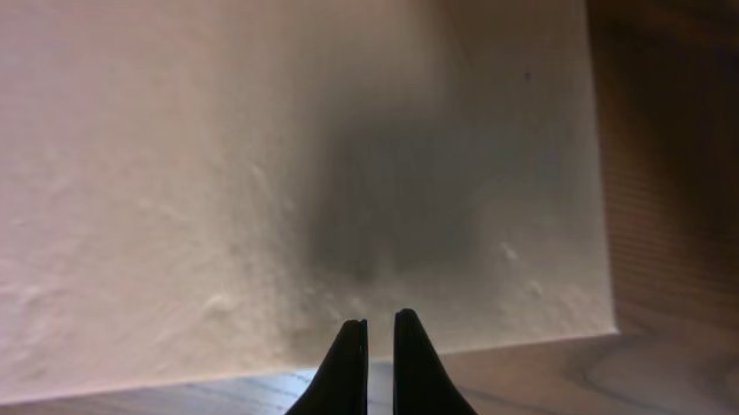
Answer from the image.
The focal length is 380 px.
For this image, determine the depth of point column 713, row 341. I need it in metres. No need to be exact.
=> around 0.26 m
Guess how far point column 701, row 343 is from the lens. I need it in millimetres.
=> around 258 mm
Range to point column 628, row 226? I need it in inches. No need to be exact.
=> around 10 in
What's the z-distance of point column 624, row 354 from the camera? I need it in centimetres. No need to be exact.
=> around 26 cm
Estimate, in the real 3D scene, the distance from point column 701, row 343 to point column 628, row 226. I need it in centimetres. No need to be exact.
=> around 10 cm
